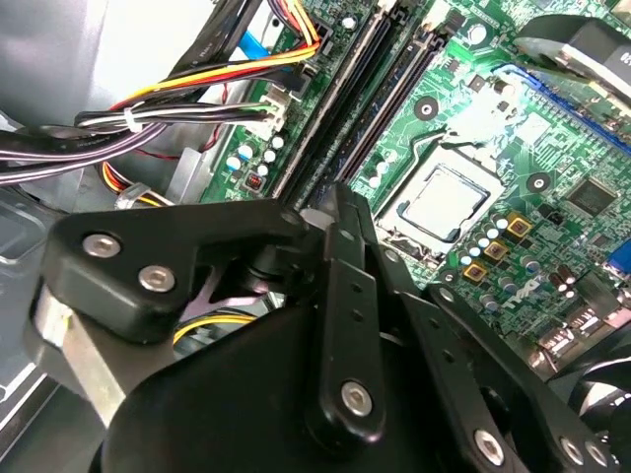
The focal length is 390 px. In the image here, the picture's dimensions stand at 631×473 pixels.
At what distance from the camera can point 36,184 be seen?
18.7 centimetres

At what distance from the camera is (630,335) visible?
18.7 centimetres

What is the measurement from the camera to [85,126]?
0.506ft

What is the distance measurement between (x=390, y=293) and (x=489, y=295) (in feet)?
0.553

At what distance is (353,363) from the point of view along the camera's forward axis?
0.226 ft

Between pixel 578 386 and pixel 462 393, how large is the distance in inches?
6.78

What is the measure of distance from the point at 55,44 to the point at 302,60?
0.145m

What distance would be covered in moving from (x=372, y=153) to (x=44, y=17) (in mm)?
188

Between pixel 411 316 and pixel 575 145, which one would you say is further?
pixel 575 145

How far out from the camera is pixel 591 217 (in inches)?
8.46

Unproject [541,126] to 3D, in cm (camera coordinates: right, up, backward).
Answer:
(11.4, 5.4, -19.4)

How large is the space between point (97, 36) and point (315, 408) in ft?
0.757

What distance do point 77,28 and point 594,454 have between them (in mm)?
272

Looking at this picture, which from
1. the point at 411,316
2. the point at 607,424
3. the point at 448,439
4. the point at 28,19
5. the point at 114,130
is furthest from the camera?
the point at 28,19

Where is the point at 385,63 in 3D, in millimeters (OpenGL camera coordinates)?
(34, 80, -182)

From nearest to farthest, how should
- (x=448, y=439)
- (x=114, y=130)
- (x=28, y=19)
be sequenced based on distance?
1. (x=448, y=439)
2. (x=114, y=130)
3. (x=28, y=19)

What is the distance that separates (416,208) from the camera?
217mm

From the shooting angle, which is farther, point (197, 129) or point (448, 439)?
point (197, 129)

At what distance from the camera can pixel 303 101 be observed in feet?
0.644

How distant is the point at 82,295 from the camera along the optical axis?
6.8cm

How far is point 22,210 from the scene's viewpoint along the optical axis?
0.237 metres

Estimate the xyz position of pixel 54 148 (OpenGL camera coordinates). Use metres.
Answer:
(-0.100, 0.033, -0.149)

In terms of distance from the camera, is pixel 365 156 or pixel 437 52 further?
pixel 365 156
